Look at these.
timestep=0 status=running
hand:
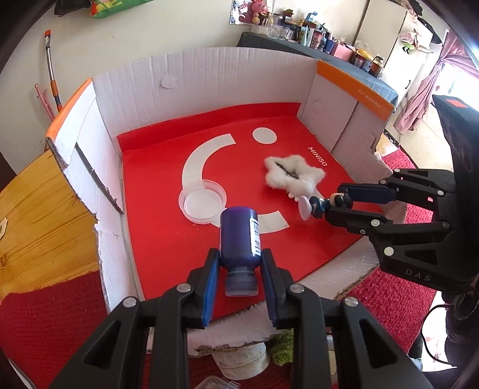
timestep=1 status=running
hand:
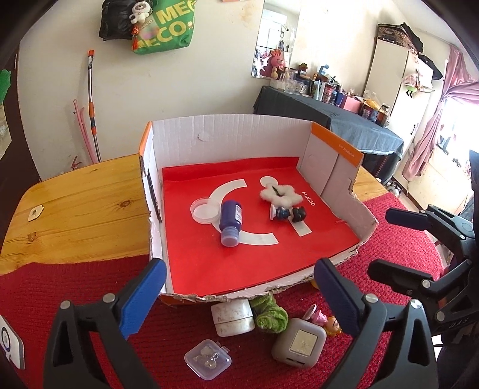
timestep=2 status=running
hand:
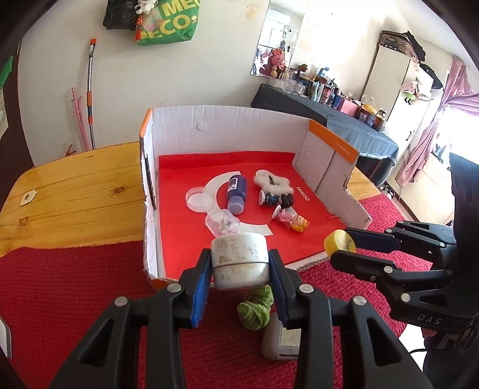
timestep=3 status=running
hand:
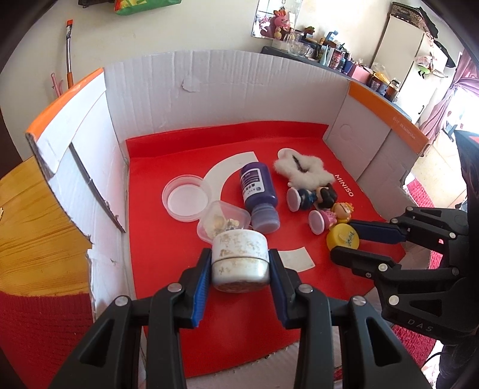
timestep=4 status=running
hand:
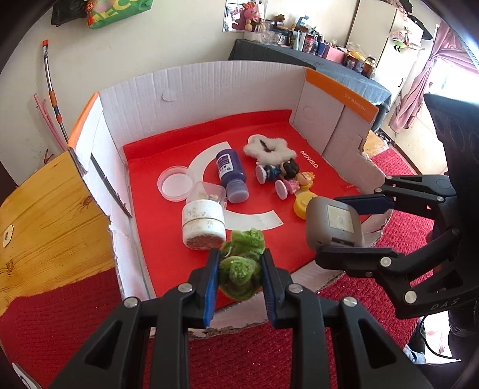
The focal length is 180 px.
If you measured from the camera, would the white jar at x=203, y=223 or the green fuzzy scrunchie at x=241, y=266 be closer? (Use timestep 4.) green fuzzy scrunchie
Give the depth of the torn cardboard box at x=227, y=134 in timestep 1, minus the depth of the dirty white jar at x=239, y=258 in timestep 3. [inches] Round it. 7
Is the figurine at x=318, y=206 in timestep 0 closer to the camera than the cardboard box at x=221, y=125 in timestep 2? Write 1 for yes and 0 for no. 1
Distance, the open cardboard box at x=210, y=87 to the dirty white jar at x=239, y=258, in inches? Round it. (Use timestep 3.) 6
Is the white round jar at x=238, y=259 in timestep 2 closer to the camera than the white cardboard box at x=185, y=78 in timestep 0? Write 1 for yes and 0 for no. 1
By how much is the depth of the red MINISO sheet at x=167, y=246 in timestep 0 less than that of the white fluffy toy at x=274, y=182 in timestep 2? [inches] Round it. 6
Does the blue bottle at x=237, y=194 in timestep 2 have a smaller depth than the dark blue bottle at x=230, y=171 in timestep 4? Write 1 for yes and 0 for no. 0
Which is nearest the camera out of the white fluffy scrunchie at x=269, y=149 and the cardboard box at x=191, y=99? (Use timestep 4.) cardboard box
